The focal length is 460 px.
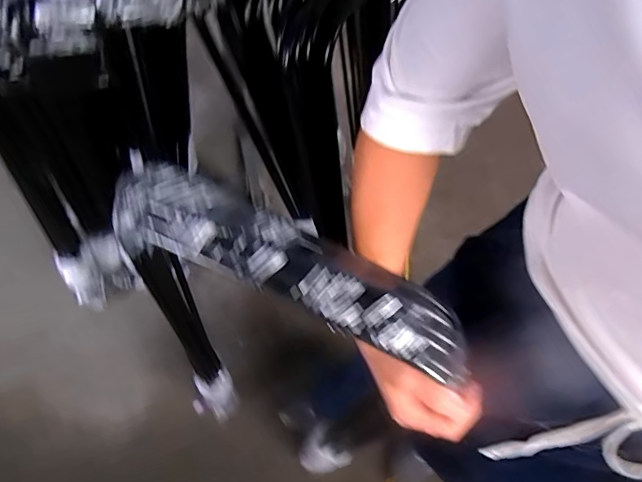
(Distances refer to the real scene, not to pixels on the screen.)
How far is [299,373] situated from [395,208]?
2.785ft

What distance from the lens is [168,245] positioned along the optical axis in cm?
37.6

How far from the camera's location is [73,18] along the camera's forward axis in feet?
1.811

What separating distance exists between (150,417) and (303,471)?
382 millimetres

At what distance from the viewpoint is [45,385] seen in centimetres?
107.8

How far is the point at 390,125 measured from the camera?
1.167 ft

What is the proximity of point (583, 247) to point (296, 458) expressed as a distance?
35.53 inches

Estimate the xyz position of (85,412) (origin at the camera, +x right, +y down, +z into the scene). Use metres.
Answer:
(-0.545, 0.397, 1.073)

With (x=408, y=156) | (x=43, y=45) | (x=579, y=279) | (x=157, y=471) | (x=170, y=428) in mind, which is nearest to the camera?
(x=579, y=279)

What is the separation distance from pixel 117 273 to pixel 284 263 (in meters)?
0.929

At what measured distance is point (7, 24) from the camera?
0.542 meters

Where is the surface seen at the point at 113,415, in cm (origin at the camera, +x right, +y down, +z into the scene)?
(-48.6, 40.8, 108.3)

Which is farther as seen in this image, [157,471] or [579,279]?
[157,471]

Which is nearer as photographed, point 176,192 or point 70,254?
point 176,192

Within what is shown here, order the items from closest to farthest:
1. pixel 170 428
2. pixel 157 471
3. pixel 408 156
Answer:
1. pixel 408 156
2. pixel 157 471
3. pixel 170 428

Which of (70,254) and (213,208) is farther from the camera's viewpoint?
(70,254)

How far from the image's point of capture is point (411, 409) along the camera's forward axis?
368 mm

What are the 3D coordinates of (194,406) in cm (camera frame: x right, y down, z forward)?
(-30.1, 39.6, 110.6)

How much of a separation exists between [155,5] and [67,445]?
928 mm

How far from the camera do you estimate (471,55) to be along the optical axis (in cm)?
30.6

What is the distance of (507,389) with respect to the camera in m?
0.487

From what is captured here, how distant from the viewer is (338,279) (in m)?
0.363

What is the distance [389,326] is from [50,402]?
102.6 cm
